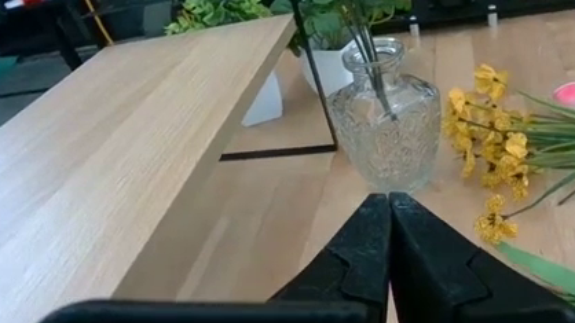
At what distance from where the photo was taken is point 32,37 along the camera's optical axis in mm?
3804

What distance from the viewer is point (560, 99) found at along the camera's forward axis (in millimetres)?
383

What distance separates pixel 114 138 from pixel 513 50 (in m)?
0.47

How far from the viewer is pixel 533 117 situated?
1.334ft

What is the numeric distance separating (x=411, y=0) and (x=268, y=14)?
28.4cm

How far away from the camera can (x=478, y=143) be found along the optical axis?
36.4 cm

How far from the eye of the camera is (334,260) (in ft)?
0.24

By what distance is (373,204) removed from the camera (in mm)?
99

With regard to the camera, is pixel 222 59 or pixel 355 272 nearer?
pixel 355 272

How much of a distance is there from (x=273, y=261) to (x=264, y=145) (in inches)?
6.84

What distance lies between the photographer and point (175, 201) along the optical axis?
212 millimetres

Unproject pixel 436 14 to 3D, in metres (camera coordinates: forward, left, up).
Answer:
(0.615, -0.215, 0.213)

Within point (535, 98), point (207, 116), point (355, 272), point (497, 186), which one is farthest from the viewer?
point (535, 98)

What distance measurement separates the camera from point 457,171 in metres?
0.39

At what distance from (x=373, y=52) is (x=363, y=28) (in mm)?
22

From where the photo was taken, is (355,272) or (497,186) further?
(497,186)

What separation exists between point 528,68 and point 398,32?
0.22 metres

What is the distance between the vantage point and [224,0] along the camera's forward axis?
0.49 meters

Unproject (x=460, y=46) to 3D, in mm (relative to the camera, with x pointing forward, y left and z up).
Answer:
(568, -231, 154)

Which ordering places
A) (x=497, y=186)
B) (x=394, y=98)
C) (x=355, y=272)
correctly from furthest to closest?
(x=497, y=186)
(x=394, y=98)
(x=355, y=272)

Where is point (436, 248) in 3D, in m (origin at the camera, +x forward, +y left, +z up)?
(0.074, -0.025, -0.015)

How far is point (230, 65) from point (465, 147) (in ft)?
0.66

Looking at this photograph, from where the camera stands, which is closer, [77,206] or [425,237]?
[425,237]
